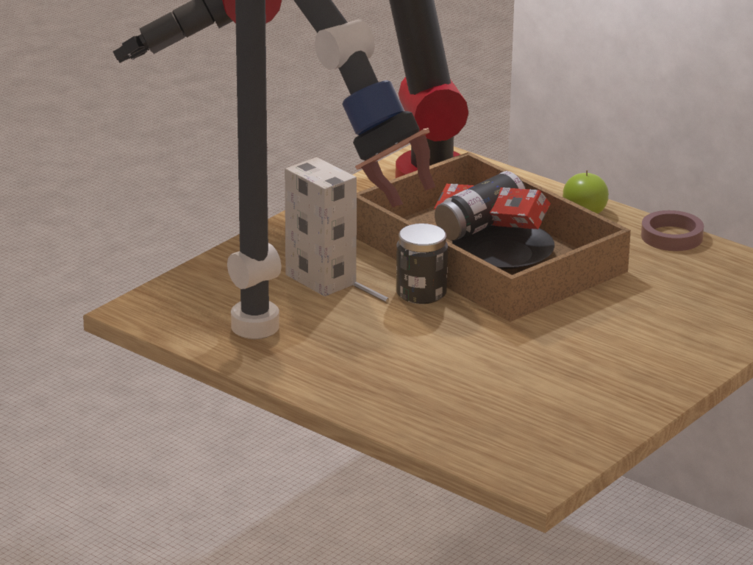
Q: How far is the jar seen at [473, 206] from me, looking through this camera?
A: Around 3.88 meters.
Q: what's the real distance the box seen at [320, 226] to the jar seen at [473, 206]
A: Around 0.29 meters.
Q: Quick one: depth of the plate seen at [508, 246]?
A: Around 3.92 meters.
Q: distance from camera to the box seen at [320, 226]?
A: Around 3.73 meters.
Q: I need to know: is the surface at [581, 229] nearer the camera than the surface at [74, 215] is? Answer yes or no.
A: Yes.
